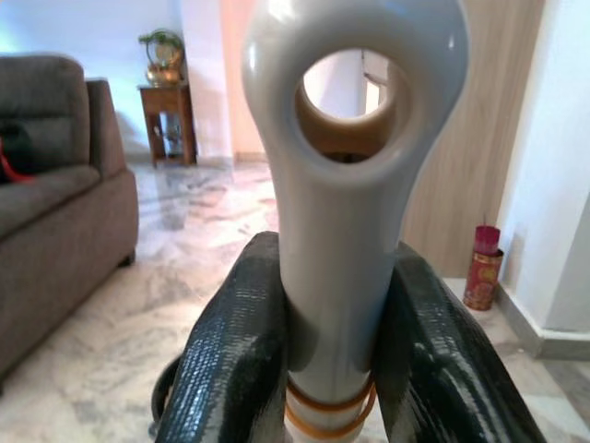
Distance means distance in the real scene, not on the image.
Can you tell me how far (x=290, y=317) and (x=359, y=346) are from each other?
0.048ft

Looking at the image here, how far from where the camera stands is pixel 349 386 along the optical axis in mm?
80

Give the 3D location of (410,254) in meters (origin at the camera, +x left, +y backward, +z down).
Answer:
(-0.023, -0.079, 0.007)

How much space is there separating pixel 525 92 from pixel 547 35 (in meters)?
0.16

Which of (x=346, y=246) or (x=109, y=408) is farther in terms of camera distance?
(x=109, y=408)

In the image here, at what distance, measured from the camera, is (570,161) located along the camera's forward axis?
0.94 metres

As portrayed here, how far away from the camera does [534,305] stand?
1077mm

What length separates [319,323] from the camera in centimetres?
6.8

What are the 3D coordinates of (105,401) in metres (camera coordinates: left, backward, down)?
(0.500, -0.958, 0.467)

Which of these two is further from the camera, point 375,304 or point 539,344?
point 539,344

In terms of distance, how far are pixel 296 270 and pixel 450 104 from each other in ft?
0.13

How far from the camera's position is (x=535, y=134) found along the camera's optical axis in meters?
1.11

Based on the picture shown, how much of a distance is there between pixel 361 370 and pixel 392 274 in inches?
0.85

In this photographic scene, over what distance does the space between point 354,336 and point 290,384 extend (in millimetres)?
21

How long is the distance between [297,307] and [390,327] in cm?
1.8

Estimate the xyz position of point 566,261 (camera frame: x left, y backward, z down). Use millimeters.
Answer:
(-674, -944, 104)

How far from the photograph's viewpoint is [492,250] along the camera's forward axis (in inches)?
46.56

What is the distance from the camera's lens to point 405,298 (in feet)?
0.22

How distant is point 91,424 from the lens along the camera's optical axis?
2.984 ft

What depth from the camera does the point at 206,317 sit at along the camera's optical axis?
6.6cm

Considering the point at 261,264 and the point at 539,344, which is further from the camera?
the point at 539,344
